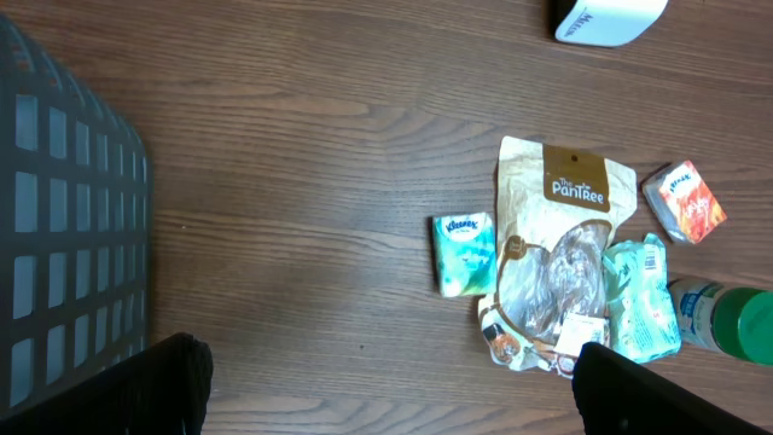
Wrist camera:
Question: Reading this image like a line of English text, which would you reach first, the green-lidded jar or the white barcode scanner?
Answer: the white barcode scanner

Question: In OpenGL-style texture coordinates with v = 0 at the bottom of the image, which has the greater v, the green-lidded jar or the white barcode scanner?
Answer: the white barcode scanner

Question: Scanning the photo from top to bottom, do you reach the white barcode scanner after the green-lidded jar?
Answer: no

Question: If objects are stored in an array ordered by image column, with index 0 at the left, which gets index 0: the white barcode scanner or the green-lidded jar?
Answer: the white barcode scanner

Question: Would nudging the teal packet at (645, 338) a little to the left in the camera's view make the gap between the teal packet at (645, 338) and the gripper smaller or larger?
Answer: smaller

